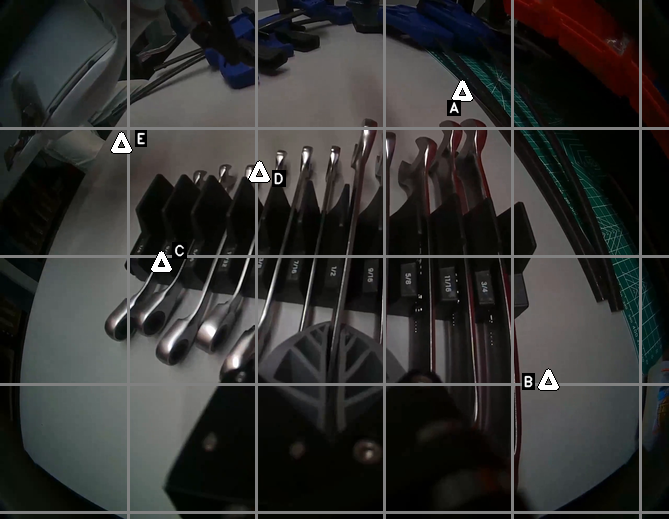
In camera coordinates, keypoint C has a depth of 0.134 m.
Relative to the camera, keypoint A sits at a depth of 0.251 m.
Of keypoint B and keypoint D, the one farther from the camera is keypoint D.
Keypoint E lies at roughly 0.230 m from the camera.
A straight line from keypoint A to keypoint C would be 0.325 m long.
